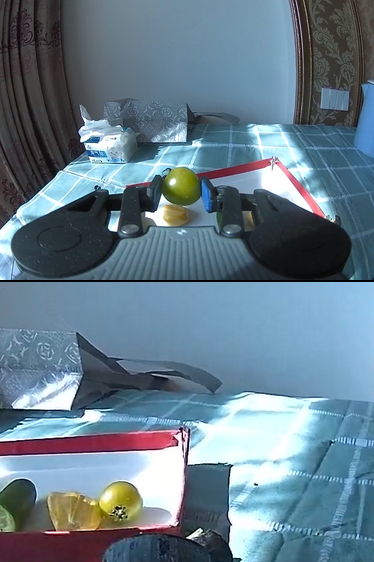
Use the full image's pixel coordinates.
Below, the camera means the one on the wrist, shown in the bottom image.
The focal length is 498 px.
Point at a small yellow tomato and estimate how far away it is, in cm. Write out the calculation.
Pixel: (120, 501)
Endpoints: (99, 511), (139, 494)
Size in the image = √((139 − 99)² + (511 − 494)²) = 43 px
Real size ≈ 3.5 cm
Distance from the camera = focal length × real size ÷ size in the image = 498 × 3.5 ÷ 43 = 40.5 cm
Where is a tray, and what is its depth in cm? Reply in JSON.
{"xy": [0, 549], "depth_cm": 35.0}
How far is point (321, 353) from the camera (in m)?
0.82
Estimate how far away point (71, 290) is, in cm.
101.4
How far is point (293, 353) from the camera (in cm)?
84.9
